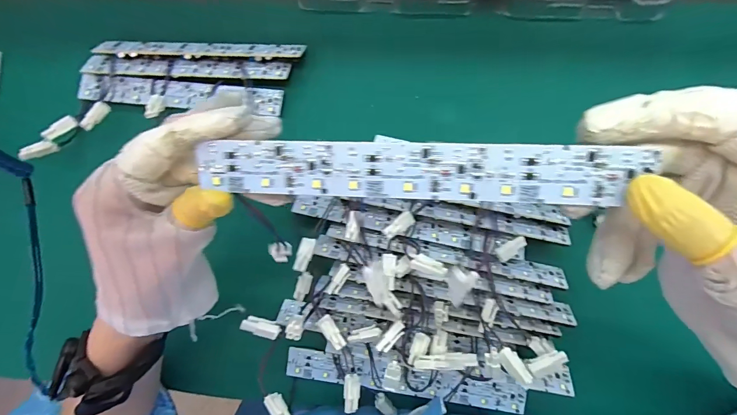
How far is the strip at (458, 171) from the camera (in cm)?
16.1
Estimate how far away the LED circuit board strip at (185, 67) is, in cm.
34.4
